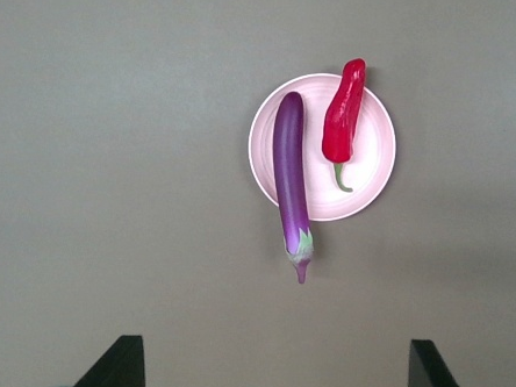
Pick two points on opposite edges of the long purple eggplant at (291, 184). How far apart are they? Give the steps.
Actual size ≈ 24.0 cm
Opposite edges: (285, 96), (298, 278)
Size in the image = √((298 − 285)² + (278 − 96)²) = 182 px
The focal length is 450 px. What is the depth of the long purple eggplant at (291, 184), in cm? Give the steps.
Distance from the camera = focal length × actual size / size in the image = 450 × 24.0 / 182 = 59.3 cm
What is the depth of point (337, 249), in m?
0.653
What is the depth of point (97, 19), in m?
0.629
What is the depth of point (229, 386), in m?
0.691
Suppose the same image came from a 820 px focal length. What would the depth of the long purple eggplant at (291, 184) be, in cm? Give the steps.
Distance from the camera = focal length × actual size / size in the image = 820 × 24.0 / 182 = 108.1 cm
